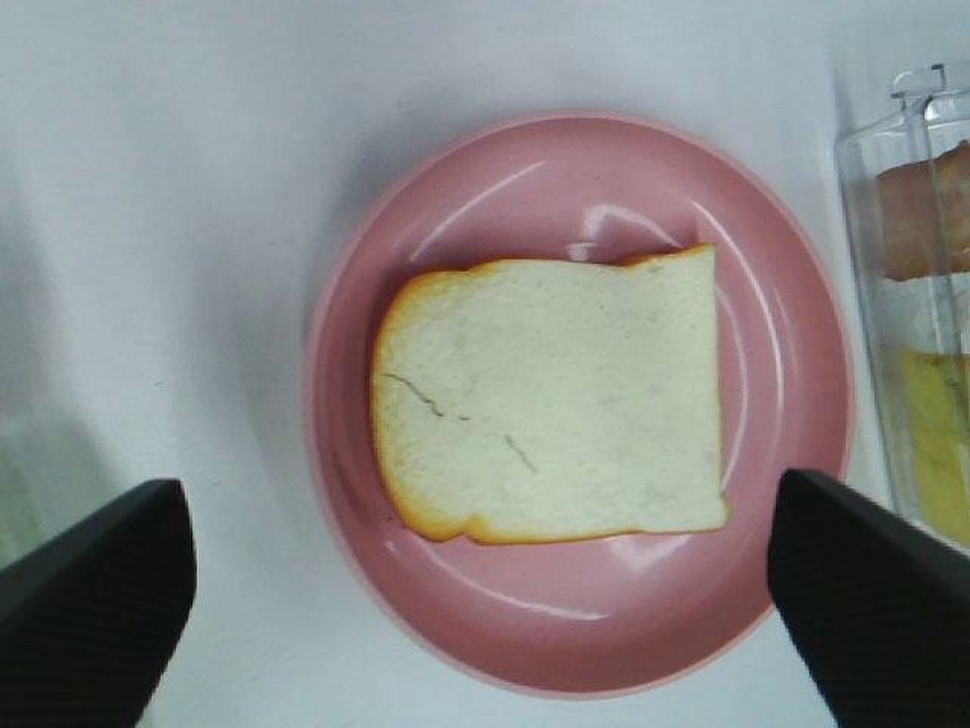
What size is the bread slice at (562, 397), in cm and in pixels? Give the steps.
Physical size ≈ 12.7 cm
Opposite edges: (371, 411), (717, 387)
Size in pixels = √((717 - 371)² + (411 - 387)²) = 347 px
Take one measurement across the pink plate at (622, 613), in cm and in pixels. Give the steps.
Physical size ≈ 20.0 cm
Opposite edges: (437, 652), (709, 147)
Size in pixels = √((709 - 437)² + (652 - 147)²) = 574 px
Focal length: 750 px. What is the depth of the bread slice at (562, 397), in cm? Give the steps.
Distance from the camera = focal length × physical size / size in pixels = 750 × 12.7 / 347 = 27.4 cm
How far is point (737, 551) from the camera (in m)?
0.30
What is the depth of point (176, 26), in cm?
25.3
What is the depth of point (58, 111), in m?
0.25
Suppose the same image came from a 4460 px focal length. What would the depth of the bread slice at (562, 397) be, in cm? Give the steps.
Distance from the camera = focal length × physical size / size in pixels = 4460 × 12.7 / 347 = 163.2 cm
